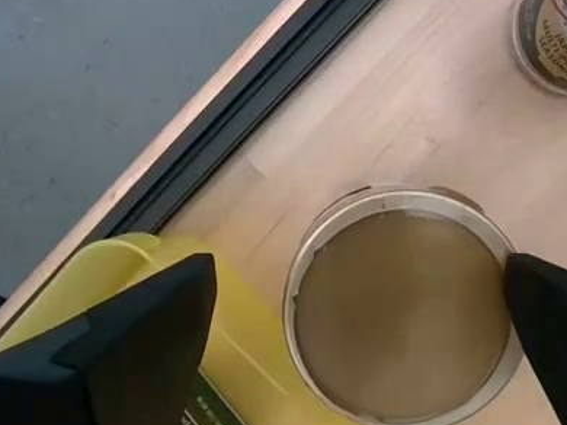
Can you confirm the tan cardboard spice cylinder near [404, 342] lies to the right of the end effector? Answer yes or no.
yes

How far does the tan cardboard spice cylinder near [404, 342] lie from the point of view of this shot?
112 mm

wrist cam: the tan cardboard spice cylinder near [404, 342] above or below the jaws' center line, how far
down: 15 mm

